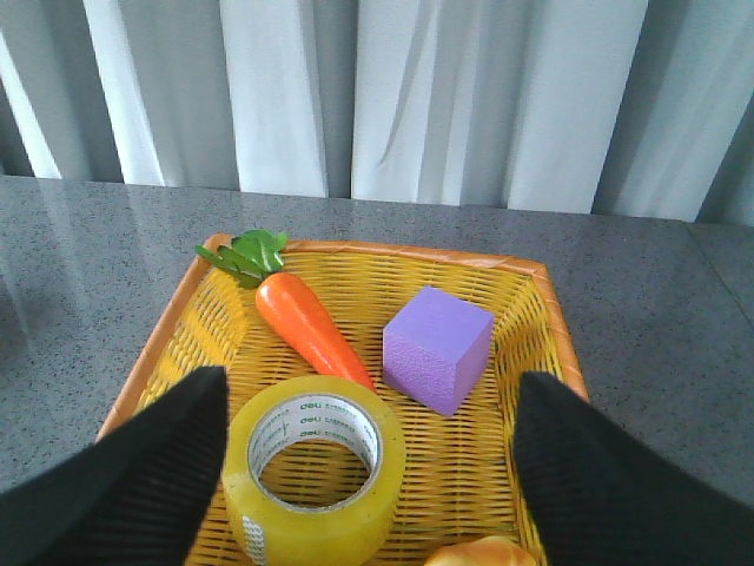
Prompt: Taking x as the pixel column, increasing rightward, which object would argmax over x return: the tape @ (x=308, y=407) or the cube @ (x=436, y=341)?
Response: the cube

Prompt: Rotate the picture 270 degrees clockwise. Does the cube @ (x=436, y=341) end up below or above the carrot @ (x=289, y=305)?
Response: above

